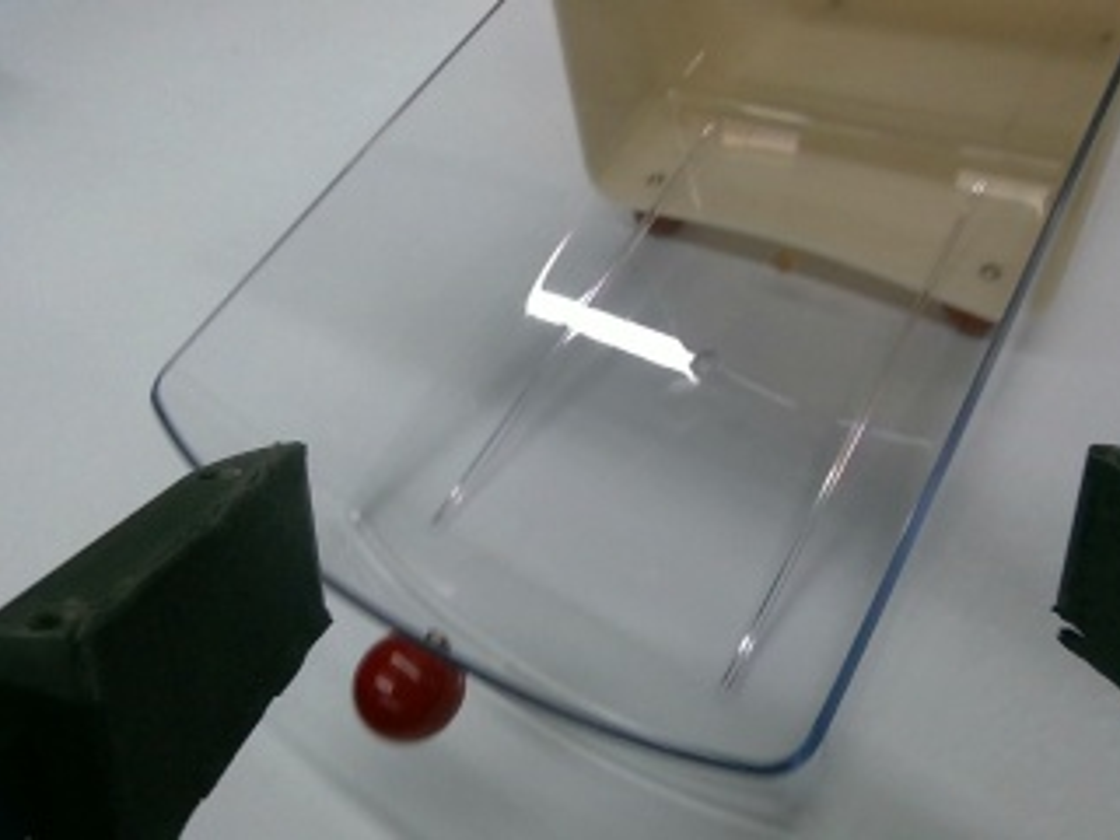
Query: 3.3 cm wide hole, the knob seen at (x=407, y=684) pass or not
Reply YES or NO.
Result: YES
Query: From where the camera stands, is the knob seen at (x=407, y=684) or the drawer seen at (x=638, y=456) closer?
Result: Going with the knob.
